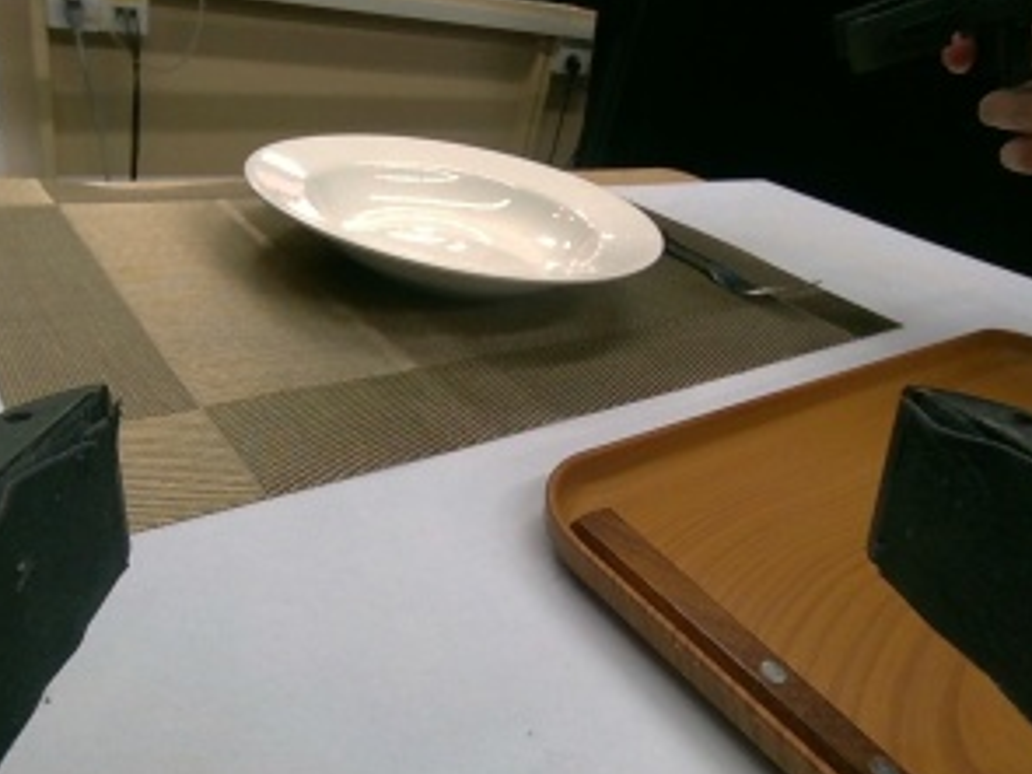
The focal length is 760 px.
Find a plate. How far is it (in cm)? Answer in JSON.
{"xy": [463, 218], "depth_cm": 44.4}
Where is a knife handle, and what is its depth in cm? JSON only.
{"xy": [659, 583], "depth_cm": 19.6}
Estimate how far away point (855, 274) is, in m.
0.52
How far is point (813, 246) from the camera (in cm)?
55.7
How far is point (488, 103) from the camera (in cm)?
194.2
